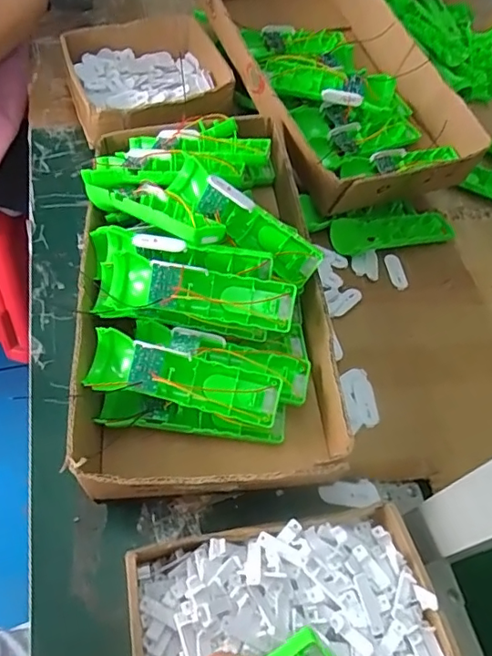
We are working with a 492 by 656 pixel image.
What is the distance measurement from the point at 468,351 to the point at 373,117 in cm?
31.7

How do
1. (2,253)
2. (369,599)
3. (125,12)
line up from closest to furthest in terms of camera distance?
(369,599), (125,12), (2,253)

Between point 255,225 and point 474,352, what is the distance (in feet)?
0.96

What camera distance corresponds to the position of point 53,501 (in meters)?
0.44

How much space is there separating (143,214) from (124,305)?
9.4 cm

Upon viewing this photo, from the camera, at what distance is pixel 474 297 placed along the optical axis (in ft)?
2.12

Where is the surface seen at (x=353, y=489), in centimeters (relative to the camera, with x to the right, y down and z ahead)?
(9.4, 14.3, 48.5)

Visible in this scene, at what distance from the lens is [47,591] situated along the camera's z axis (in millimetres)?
403

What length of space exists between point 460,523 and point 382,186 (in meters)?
0.36

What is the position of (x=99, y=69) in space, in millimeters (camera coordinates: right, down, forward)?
(-205, -362, 712)

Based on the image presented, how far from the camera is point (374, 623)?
37.3cm

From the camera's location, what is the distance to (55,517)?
43.8cm

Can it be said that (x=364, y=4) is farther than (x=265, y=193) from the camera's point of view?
Yes

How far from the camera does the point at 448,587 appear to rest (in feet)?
1.51

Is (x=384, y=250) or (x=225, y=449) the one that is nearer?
(x=225, y=449)

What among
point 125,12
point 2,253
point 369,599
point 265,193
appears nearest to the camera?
point 369,599

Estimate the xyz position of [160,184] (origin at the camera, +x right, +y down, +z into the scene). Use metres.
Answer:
(-0.088, -0.147, 0.527)

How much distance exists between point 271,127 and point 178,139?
0.12m

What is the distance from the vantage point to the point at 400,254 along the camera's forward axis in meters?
0.65

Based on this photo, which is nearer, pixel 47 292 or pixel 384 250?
pixel 47 292

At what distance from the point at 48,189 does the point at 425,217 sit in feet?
1.57

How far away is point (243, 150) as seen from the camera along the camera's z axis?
0.55m

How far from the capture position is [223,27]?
69.5 centimetres
